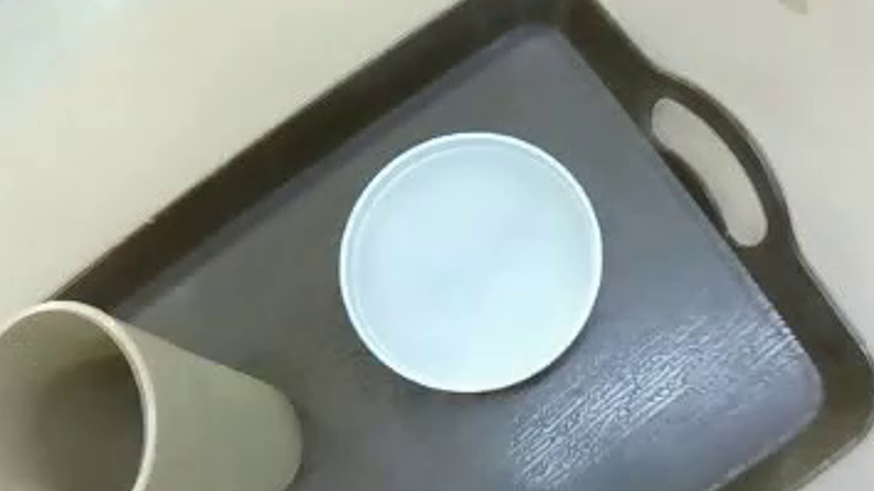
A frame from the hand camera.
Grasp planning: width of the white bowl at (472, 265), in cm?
approximately 11.3 cm

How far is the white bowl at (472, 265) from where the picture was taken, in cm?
approximately 42.1 cm

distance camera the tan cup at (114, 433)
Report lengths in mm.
approximately 379 mm

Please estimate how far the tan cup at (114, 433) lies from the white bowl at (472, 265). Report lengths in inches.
approximately 7.2 in

